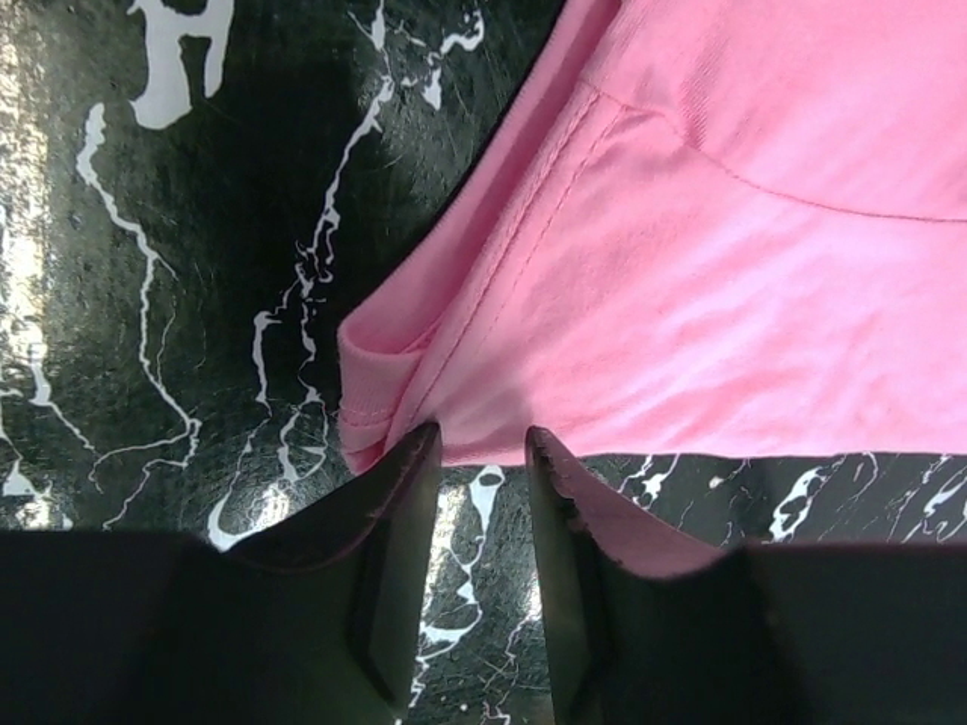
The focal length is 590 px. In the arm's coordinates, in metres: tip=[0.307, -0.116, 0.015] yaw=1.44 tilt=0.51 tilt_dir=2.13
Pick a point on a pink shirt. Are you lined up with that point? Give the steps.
Pink shirt: pixel (726, 302)
Spot straight below the gripper: (475, 440)
Offset right in the image: about 0.069 m
Offset up in the image: about 0.028 m
Image right, in the arm's axes = (cos(yaw), sin(yaw)) = (cos(1.44), sin(1.44)) = (0.130, 0.991)
Image up, in the arm's axes = (-sin(yaw), cos(yaw)) = (-0.991, 0.130)
Move = offset right * image right + offset up * image up = 0.069 * (0.130, 0.991) + 0.028 * (-0.991, 0.130) = (-0.019, 0.072) m
Goal = tip + move = (0.307, -0.116) + (-0.019, 0.072) = (0.288, -0.044) m
Distance to move = sqrt((-0.019)^2 + 0.072^2) = 0.074 m
Lined up (within 0.02 m)? 0.074 >= 0.02, so no
